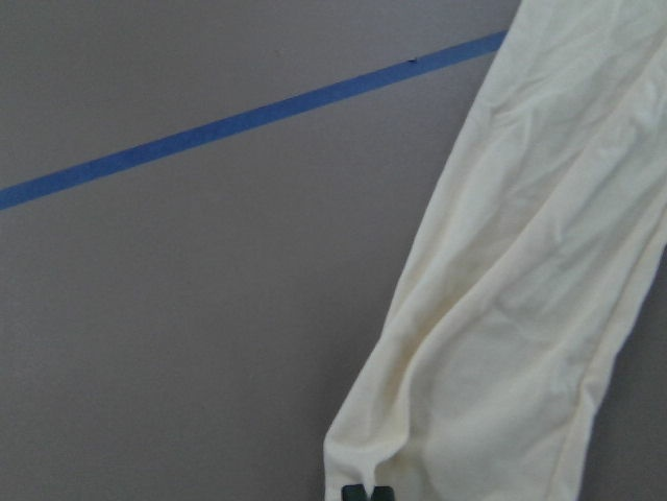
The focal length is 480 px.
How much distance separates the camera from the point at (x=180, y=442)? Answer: Around 180 millimeters
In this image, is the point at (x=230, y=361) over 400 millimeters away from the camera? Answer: Nope
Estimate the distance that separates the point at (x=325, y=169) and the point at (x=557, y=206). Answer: Around 103 millimeters
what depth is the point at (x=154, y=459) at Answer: Around 177 millimeters
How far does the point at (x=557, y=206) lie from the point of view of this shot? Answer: Around 210 millimeters
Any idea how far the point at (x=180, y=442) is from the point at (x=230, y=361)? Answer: Around 34 millimeters
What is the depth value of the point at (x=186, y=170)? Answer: Around 220 millimeters
